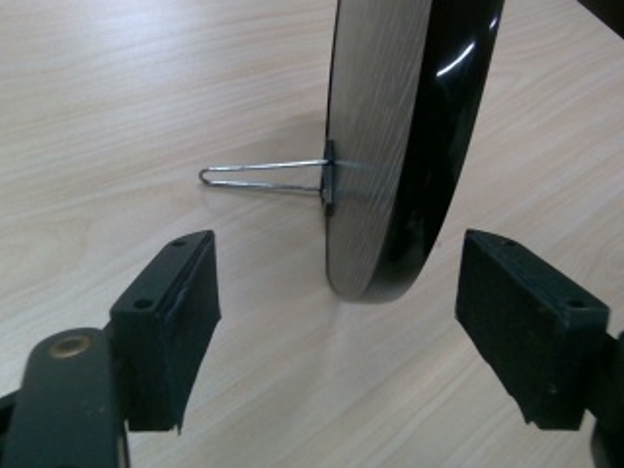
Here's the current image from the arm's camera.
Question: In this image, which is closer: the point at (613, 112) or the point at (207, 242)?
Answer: The point at (207, 242)

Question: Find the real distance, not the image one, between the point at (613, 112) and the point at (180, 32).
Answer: 38.3 centimeters

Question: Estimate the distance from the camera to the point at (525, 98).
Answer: 36.7 centimeters

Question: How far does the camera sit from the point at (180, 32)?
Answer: 29.5 centimeters

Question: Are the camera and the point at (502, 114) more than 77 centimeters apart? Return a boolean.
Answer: False

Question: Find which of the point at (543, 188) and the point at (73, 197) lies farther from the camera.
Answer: The point at (543, 188)

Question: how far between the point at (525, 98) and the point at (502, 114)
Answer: 4.0 centimeters

